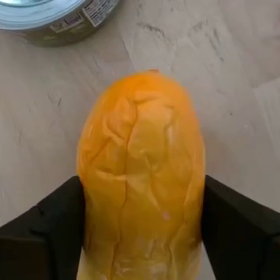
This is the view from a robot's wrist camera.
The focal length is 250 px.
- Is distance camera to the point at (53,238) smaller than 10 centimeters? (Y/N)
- Y
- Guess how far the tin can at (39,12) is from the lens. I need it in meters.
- The tin can at (39,12) sits about 0.092 meters away.
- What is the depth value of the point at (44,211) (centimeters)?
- Somewhere near 6.8 centimeters.
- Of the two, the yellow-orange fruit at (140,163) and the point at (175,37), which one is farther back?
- Farther: the point at (175,37)
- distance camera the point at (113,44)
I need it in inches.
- Maybe 4.8 inches.
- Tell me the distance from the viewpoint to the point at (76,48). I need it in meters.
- Estimated at 0.123 meters.
